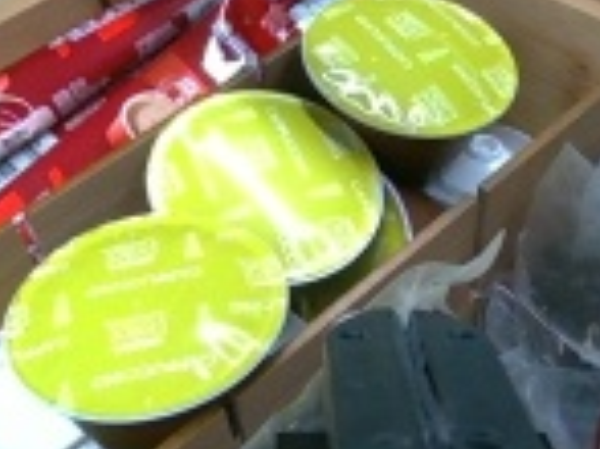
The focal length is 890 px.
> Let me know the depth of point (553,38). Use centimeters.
23.8 cm
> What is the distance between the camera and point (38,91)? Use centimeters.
21.8 cm
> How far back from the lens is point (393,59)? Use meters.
0.218 m
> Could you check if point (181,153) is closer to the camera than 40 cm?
yes
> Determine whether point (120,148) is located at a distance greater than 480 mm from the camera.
no
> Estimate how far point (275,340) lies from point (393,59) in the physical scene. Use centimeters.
8.9 cm
